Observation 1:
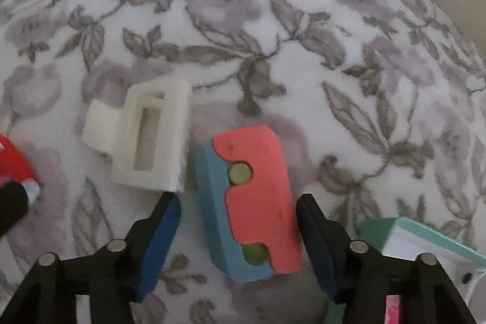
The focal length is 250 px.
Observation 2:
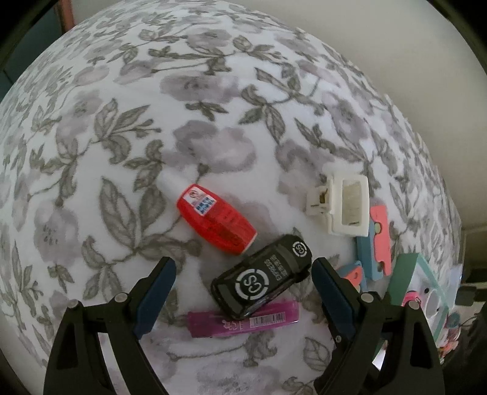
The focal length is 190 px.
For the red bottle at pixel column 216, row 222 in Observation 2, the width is 2.6 centimeters.
